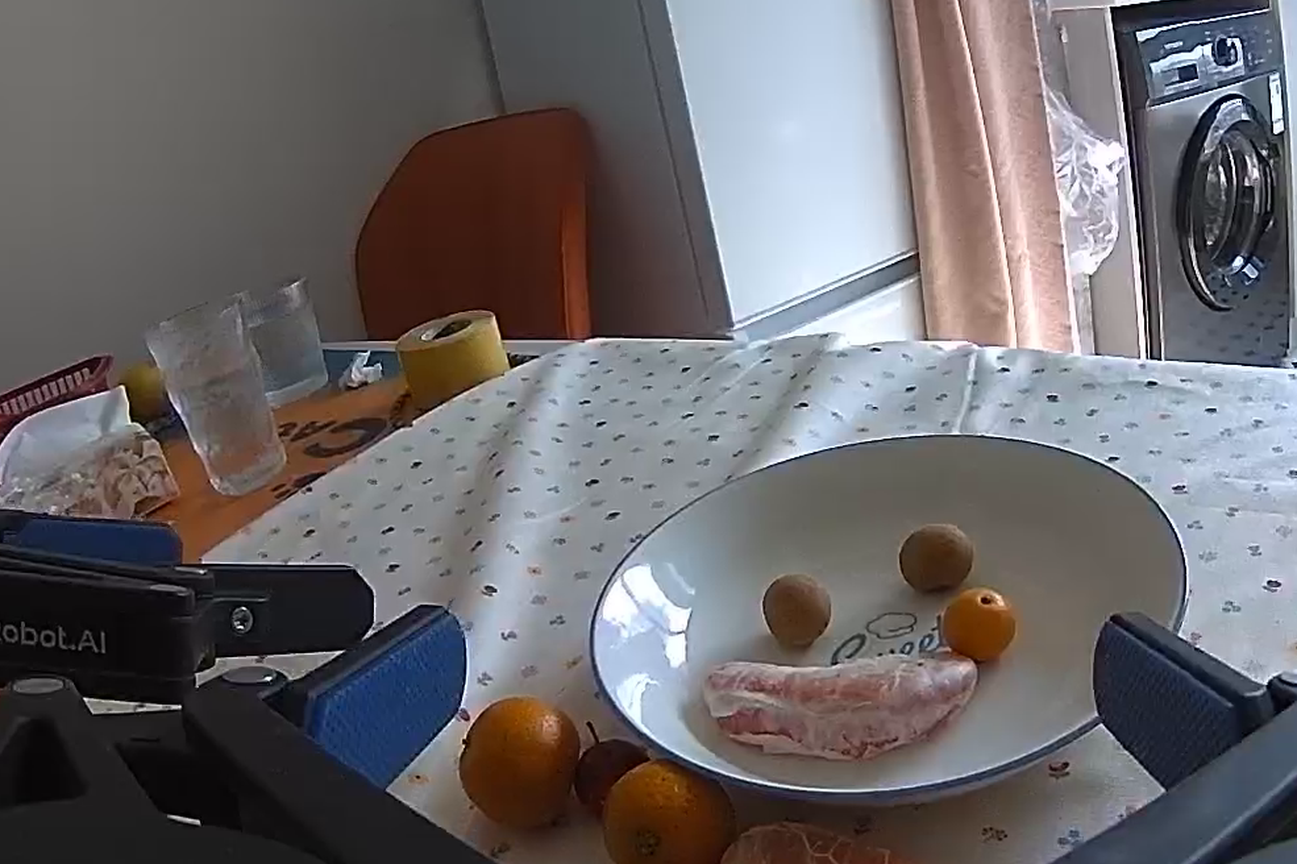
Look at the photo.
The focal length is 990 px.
I'm trying to tell which is farther from the camera, the white plate at (1072,541) or the peeled pink segment at (860,707).
A) the peeled pink segment B) the white plate
Answer:
B)
Actual length of the peeled pink segment at (860,707), please.
A) 82mm B) 120mm C) 177mm D) 260mm
Answer:
A)
Judging from the image, how far is the white plate at (1072,541) from the peeled pink segment at (860,707)?
A) 113mm B) 183mm
Answer:
A)
